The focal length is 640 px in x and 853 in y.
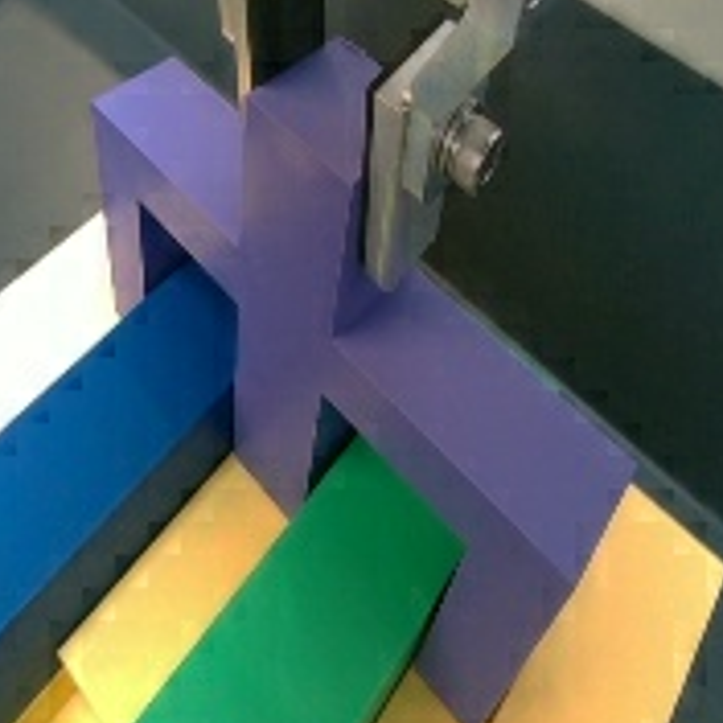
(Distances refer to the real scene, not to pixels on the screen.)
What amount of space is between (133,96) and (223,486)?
92 mm

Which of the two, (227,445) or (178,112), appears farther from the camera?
(227,445)

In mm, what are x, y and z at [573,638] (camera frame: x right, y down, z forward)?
(60, 59, 192)

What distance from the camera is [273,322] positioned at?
0.154 metres

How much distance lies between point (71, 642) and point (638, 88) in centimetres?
23.8

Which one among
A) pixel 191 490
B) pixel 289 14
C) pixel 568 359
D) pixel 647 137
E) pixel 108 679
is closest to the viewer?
pixel 289 14

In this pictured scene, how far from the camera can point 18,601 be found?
0.151 m

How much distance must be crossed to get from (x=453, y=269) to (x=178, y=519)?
6.88 inches

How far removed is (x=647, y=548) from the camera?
8.16 inches

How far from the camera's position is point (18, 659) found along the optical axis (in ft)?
0.521

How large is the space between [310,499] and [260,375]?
1.09 inches

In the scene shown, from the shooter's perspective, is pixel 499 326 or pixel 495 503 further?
pixel 499 326

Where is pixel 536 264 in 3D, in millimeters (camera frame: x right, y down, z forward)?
(77, -32, 291)

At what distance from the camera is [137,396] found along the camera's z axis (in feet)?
0.589

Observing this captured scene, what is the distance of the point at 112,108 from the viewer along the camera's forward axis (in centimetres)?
17.0

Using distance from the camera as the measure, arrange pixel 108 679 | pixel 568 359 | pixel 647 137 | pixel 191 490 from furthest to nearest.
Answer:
1. pixel 568 359
2. pixel 647 137
3. pixel 191 490
4. pixel 108 679

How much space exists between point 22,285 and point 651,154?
0.782 feet

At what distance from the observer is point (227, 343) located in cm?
19.2

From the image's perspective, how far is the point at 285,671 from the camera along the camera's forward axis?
15.1 centimetres

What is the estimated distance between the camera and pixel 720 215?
0.242 meters

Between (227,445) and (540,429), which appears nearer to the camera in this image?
(540,429)

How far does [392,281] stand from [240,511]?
0.300ft

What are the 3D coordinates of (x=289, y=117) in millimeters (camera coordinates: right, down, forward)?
(-14, -36, 124)
